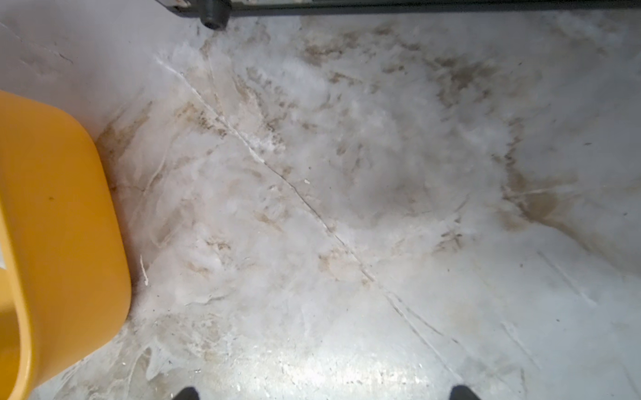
I'd like to know which is nearer the camera: pixel (123, 369) or pixel (540, 304). Reply in plain English.
Looking at pixel (123, 369) and pixel (540, 304), what sits nearer the lens is pixel (540, 304).
I'd like to know which is nearer the camera: pixel (149, 236) or pixel (307, 98). Reply in plain English.
Looking at pixel (149, 236) and pixel (307, 98), what sits nearer the lens is pixel (307, 98).
Along the viewing direction, how far away is pixel (153, 110) in m? Reply in plain English.
The camera depth at pixel (153, 110) is 0.187m.
What depth would a depth sensor at the camera report for pixel (212, 273) in m? Reply in plain English.
Looking through the camera, pixel (212, 273) is about 0.180m away.
please estimate depth for pixel (227, 171)
Use m. Reply in plain English.
From the viewpoint of this photo, pixel (227, 171) is 0.174m away.
